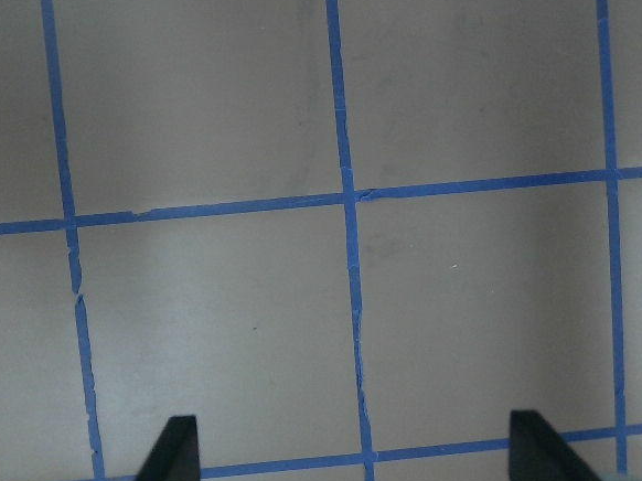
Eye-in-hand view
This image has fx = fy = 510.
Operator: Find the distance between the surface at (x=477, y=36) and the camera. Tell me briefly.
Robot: 0.448 meters or so.
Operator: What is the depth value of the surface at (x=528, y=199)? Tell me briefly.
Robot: Close to 0.461 meters.
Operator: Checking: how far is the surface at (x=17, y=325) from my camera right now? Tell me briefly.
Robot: Depth: 0.445 meters.
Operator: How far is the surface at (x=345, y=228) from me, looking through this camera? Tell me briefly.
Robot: Somewhere near 0.455 meters.
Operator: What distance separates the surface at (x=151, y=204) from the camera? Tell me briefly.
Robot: About 0.444 meters.
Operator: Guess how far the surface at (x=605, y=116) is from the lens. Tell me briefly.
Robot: Somewhere near 0.459 meters.
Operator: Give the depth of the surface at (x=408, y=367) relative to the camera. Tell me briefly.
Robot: 0.467 meters or so.
